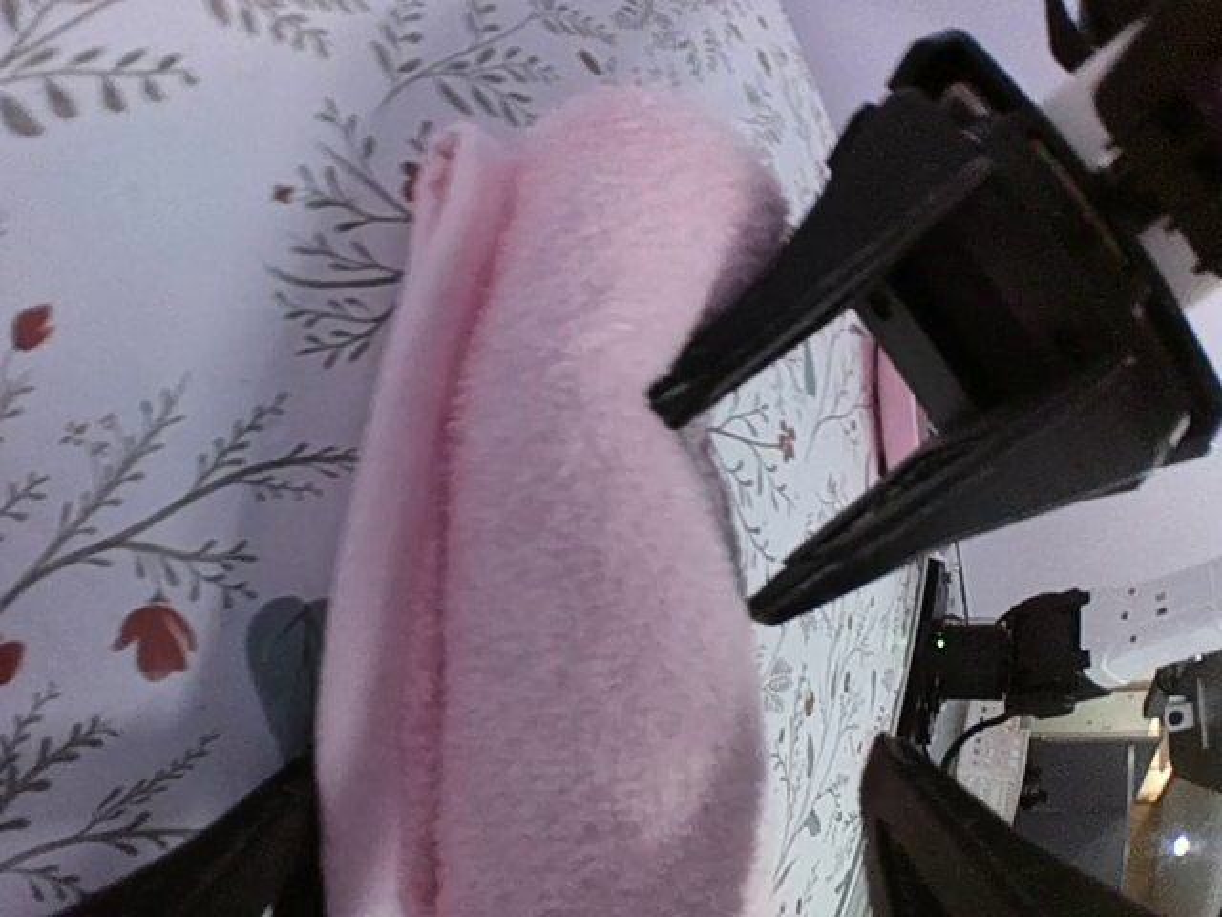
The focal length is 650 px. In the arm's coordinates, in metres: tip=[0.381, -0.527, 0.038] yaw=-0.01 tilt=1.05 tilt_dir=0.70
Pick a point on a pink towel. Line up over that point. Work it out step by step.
Pink towel: pixel (541, 744)
Going straight down, the gripper lands at: (607, 779)
Error right in the image: about -0.019 m
Error up in the image: about 0.011 m
Image right, in the arm's axes = (cos(yaw), sin(yaw)) = (cos(-0.01), sin(-0.01)) = (1.000, -0.010)
Image up, in the arm's axes = (-sin(yaw), cos(yaw)) = (0.010, 1.000)
Move = error right * image right + error up * image up = -0.019 * (1.000, -0.010) + 0.011 * (0.010, 1.000) = (-0.019, 0.011) m
Target = tip + move = (0.381, -0.527) + (-0.019, 0.011) = (0.362, -0.516) m
Distance to move = sqrt((-0.019)^2 + 0.011^2) = 0.022 m
Lined up to begin with (within 0.02 m)? 0.022 >= 0.02, so no
